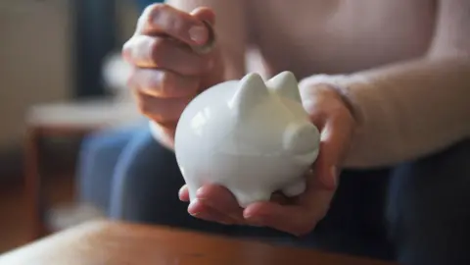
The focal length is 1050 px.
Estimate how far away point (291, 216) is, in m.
0.793
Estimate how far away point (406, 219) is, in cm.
99.4
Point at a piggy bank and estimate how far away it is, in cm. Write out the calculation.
Location: (248, 138)
Opposite edges: (174, 147), (317, 130)
Apparent size = sqrt((317 - 174)^2 + (147 - 130)^2) = 144 px
Real size: about 10.5 cm
Distance = focal length * real size / apparent size = 1050 * 10.5 / 144 = 76.6 cm
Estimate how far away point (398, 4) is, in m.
1.088
